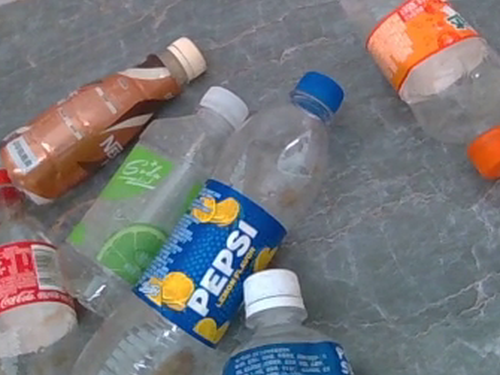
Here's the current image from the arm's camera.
Operator: A person stands across from the camera looking straight at it. To that person, is the blue label at [226, 239] on the left or right side of the blue-labelled bottle at [141, 359]?
Robot: Left.
Operator: Fill the blank with left or right so the sentence is correct for the camera view: 'The gripper is not to the ___ of the brown bottle at [51, 154].'
Robot: Left.
Operator: Placing cropped thumbnails of the blue label at [226, 239] and the blue-labelled bottle at [141, 359] side by side in their original left-to-right order, which would be at the right end, the blue-labelled bottle at [141, 359] or the blue label at [226, 239]?
Robot: The blue label.
Operator: Gripper yanks the brown bottle at [51, 154] sideways, camera view: which way does it go, right or left?
Robot: Right.
